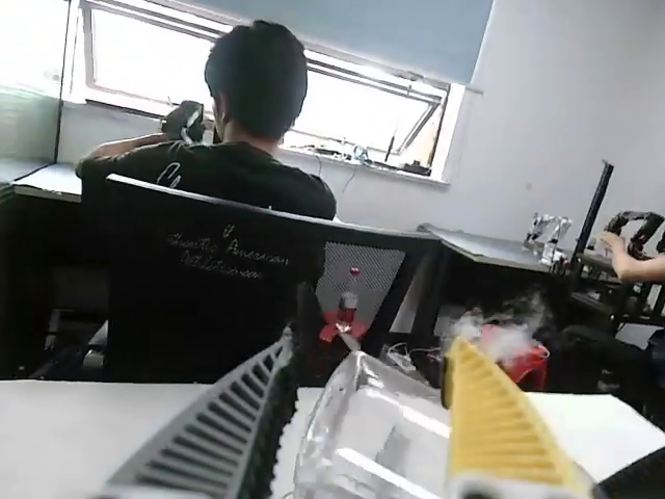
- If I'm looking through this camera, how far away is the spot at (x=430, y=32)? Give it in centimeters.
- Roughly 197.1 centimeters
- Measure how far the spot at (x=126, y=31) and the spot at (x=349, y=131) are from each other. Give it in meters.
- Roughly 0.978 meters
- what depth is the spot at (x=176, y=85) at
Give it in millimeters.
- Roughly 1920 millimeters
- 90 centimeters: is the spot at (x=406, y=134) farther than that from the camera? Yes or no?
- Yes
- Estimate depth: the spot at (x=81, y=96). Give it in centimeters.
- Roughly 183.1 centimeters
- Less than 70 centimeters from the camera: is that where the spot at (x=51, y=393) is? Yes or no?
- Yes
